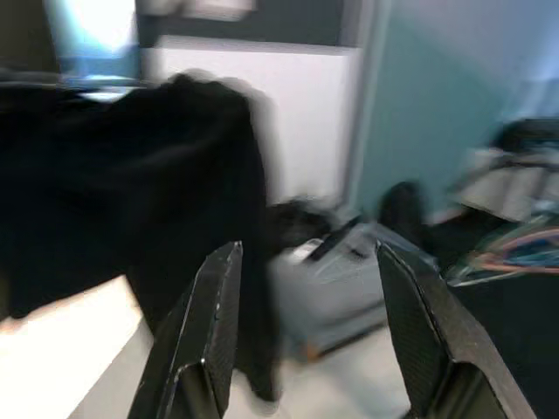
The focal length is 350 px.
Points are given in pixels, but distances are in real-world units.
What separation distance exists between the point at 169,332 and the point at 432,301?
2.30 inches

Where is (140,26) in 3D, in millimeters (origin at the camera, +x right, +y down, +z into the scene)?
(-358, -454, 916)

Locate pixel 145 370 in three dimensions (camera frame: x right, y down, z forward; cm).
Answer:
(-2.6, 3.3, 6.9)

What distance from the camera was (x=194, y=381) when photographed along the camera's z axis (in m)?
0.07

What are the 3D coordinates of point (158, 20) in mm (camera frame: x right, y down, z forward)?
(-314, -476, 928)

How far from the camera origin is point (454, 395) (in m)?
0.07

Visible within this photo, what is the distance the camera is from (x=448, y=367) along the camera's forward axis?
0.07 metres

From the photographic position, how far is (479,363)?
66 millimetres

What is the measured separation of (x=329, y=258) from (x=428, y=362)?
101.1 centimetres

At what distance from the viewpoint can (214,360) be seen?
72 mm

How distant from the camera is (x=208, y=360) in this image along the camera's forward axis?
0.223 ft

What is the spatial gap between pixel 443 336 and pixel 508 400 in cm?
1.4

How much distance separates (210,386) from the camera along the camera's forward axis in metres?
0.07

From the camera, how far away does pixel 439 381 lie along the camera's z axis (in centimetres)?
7.0

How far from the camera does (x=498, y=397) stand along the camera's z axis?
0.06 meters
